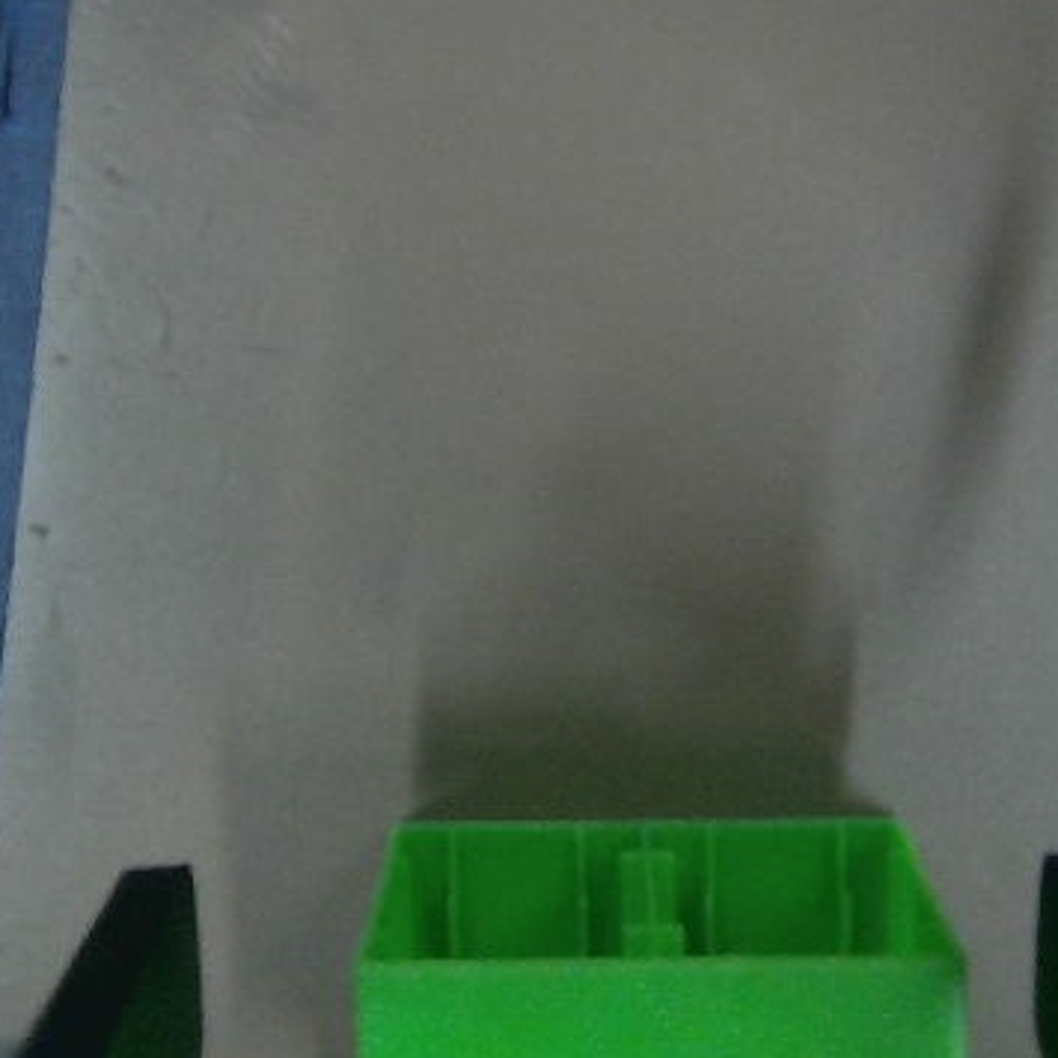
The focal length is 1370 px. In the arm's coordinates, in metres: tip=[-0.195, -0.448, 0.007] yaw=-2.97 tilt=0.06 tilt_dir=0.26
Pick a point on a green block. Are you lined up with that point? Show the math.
Green block: pixel (658, 1011)
Where the gripper would land: (613, 902)
Offset right in the image ≈ 0.005 m
Offset up in the image ≈ -0.002 m
Image right, in the arm's axes = (cos(yaw), sin(yaw)) = (cos(-2.97), sin(-2.97)) = (-0.985, -0.171)
Image up, in the arm's axes = (-sin(yaw), cos(yaw)) = (0.171, -0.985)
Move = offset right × image right + offset up × image up = 0.005 × (-0.985, -0.171) + (-0.002) × (0.171, -0.985) = (-0.005, 0.001) m
New position = tip + move = (-0.195, -0.448) + (-0.005, 0.001) = (-0.200, -0.447) m
Distance to move = √((-0.005)² + 0.001²) = 0.005 m
Lined up (within 0.02 m)? 0.005 < 0.02, so yes
